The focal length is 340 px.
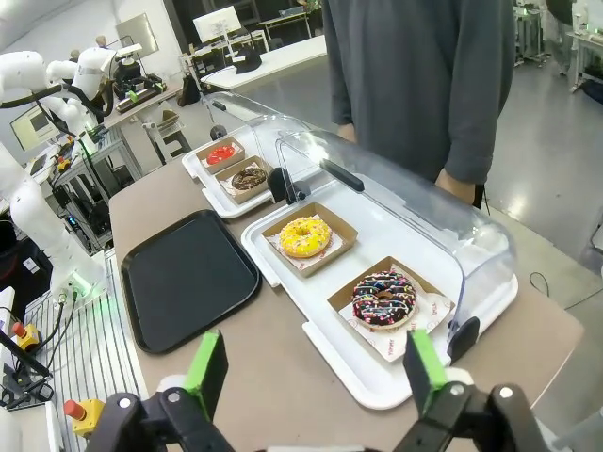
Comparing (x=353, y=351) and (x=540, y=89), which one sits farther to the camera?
(x=540, y=89)

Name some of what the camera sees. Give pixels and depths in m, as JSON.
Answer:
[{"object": "tray", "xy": [187, 278], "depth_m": 0.646}]

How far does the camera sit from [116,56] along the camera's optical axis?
31.23 inches

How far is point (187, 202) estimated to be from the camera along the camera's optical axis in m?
0.85

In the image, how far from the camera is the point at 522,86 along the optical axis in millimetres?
2740

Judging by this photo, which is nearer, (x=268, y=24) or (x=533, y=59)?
(x=533, y=59)

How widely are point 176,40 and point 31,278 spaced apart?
5210 millimetres

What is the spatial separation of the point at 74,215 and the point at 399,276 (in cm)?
238.8

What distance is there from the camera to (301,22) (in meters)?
4.58

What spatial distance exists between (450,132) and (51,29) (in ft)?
21.72

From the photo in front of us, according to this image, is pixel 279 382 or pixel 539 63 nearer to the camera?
pixel 279 382

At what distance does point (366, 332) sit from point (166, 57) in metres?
6.45

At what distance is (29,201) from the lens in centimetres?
66.2

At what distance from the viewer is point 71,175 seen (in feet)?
6.33

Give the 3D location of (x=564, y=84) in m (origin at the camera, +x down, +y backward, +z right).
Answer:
(-1.619, -2.651, 2.856)

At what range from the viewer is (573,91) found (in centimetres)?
249.2

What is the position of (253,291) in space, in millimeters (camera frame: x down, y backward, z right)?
(98, -566, -81)

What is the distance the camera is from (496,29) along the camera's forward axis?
409mm
